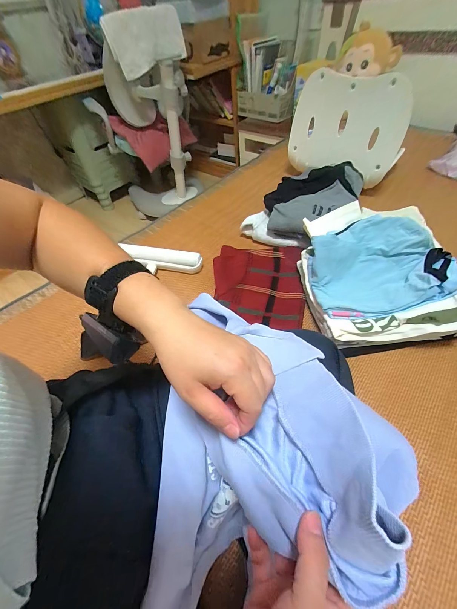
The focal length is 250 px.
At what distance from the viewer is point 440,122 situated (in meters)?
1.115

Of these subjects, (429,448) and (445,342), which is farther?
(445,342)

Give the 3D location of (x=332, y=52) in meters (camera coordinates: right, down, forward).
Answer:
(0.551, -1.338, 1.322)

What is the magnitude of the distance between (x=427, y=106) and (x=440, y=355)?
4.065 feet

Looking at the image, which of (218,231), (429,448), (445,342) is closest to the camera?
(429,448)

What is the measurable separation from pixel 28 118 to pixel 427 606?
2.480m

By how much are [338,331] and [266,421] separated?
0.305 m

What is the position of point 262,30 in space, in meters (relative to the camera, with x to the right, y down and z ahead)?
(0.184, -1.492, 1.356)

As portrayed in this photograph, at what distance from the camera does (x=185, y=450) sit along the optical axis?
0.927 ft

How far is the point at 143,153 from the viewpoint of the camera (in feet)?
4.692

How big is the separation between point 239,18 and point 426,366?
1.847 m

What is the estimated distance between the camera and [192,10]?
48.35 inches

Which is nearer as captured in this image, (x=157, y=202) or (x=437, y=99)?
(x=437, y=99)

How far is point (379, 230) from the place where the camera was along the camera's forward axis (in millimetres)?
547

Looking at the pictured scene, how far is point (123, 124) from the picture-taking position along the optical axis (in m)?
1.339

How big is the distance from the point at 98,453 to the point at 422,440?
19.40 inches

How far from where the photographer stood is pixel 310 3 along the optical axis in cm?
135.3

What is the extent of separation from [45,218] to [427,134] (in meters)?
1.489

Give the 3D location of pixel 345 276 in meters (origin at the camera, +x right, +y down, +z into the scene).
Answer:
(0.259, -0.062, 0.554)

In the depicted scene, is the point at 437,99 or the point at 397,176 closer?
the point at 397,176

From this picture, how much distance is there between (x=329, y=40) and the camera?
4.431 feet

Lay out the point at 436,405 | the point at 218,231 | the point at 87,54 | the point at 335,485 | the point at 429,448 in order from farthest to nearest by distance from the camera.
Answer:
the point at 87,54 > the point at 218,231 > the point at 436,405 > the point at 429,448 > the point at 335,485

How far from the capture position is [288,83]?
140.5 cm
